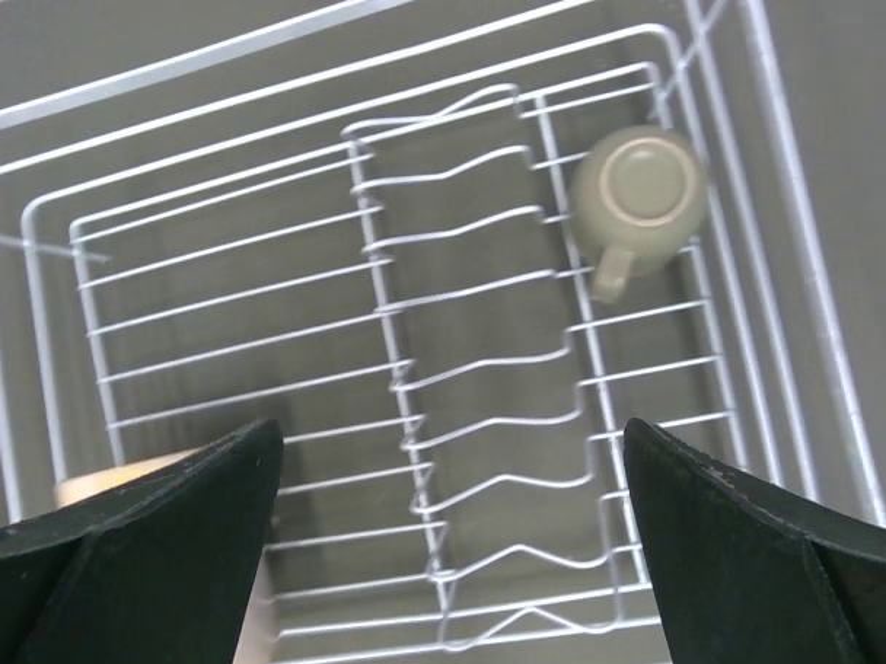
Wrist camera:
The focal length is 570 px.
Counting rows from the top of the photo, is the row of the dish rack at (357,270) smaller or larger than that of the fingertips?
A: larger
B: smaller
B

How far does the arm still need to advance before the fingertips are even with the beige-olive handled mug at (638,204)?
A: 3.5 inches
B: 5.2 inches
B

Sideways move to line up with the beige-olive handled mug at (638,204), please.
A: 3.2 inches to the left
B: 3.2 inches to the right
B

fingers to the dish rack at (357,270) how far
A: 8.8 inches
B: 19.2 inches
A

